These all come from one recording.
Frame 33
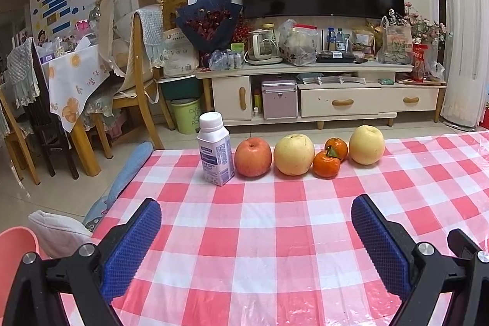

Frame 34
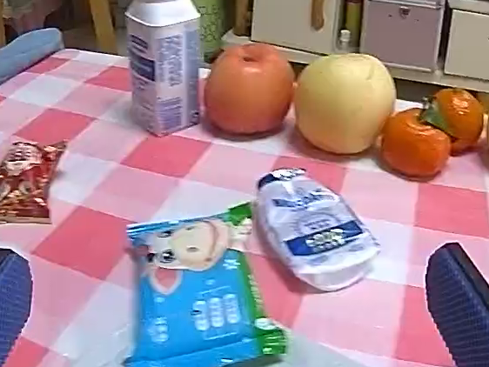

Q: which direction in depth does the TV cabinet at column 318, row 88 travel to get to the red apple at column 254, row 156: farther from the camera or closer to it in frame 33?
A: Closer.
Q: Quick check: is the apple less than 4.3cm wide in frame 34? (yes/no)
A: No.
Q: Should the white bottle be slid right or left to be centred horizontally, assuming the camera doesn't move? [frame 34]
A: Right.
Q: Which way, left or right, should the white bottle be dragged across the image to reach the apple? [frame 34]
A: Right.
